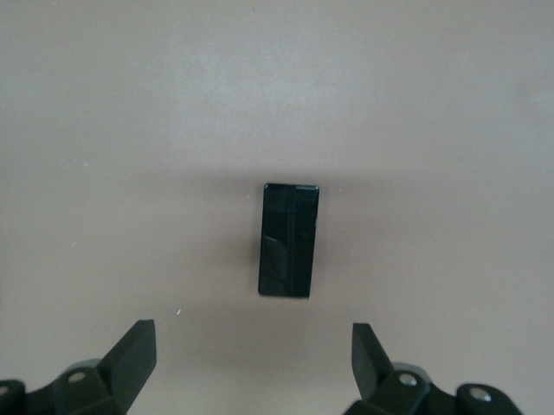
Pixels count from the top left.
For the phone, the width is 7.2 cm.
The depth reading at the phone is 45.0 cm.
